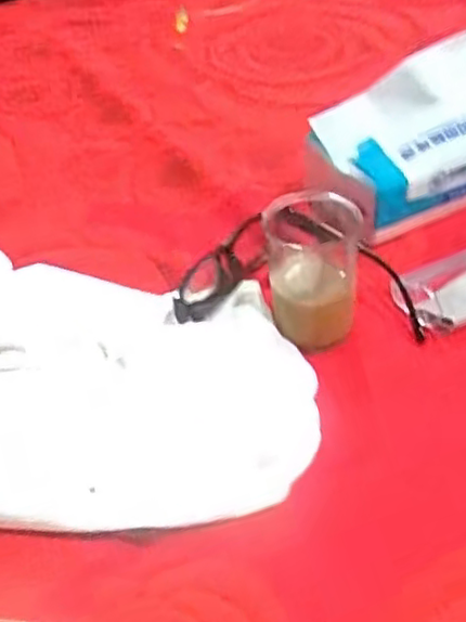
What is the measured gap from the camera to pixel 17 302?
438 mm

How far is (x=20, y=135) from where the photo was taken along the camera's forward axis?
2.259ft

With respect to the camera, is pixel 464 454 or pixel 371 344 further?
pixel 371 344

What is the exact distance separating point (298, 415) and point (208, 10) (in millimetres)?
596

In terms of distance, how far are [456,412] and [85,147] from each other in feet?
1.321

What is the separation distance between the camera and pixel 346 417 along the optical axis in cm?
38.7

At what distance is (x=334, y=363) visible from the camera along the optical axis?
0.418 m

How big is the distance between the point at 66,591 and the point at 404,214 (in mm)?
320

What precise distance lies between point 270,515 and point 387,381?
0.111 meters

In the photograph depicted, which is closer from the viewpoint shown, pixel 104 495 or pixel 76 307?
pixel 104 495

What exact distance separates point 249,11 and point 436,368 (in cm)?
56.0

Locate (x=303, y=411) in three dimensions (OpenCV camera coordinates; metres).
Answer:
(0.038, 0.054, 0.383)

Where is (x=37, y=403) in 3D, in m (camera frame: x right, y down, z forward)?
(-0.106, 0.052, 0.398)

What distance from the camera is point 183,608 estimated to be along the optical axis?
0.317 m

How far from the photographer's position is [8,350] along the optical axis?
1.368 feet

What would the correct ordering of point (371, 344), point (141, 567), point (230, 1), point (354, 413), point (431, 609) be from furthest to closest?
1. point (230, 1)
2. point (371, 344)
3. point (354, 413)
4. point (141, 567)
5. point (431, 609)

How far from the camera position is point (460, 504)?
0.342 metres

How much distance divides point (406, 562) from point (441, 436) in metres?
0.081

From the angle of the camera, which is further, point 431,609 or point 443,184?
point 443,184

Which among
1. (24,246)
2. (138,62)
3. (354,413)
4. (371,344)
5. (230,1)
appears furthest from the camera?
(230,1)

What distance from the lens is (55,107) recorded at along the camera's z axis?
70.9 centimetres

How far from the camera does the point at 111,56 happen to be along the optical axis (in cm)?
79.3

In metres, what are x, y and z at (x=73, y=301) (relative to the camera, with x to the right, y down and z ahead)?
(-0.096, -0.004, 0.448)
